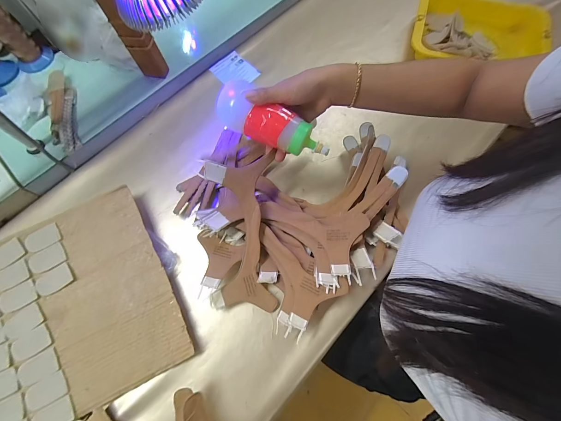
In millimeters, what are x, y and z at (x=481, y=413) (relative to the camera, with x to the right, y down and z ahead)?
(125, 127, 164)

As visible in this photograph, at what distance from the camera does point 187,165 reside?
0.486 metres

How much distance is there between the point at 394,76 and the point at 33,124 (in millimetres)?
616

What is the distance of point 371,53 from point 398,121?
0.637 ft

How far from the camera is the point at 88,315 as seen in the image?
0.385 m

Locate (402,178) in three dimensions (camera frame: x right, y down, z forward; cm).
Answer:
(17.6, -4.6, 37.9)

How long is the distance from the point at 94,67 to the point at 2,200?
0.987ft

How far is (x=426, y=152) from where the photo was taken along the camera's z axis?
504 mm

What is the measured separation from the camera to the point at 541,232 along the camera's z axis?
0.580 feet

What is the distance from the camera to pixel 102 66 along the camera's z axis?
1.745 feet

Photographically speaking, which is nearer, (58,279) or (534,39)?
(58,279)

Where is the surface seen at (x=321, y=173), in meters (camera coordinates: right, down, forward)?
(0.074, -0.067, 0.475)

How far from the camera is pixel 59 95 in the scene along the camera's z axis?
0.494 m

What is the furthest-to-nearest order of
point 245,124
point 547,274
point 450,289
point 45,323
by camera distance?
point 45,323 → point 245,124 → point 450,289 → point 547,274

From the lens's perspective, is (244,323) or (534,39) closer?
(244,323)

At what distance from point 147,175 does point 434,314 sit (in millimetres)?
474

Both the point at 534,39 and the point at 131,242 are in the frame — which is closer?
the point at 131,242

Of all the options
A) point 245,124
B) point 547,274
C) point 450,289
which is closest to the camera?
point 547,274

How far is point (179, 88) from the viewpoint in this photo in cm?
52.8

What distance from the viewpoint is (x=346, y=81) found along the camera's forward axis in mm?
346

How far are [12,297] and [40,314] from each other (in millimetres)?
49

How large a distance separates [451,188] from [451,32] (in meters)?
0.454

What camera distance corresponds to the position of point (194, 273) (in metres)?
0.427
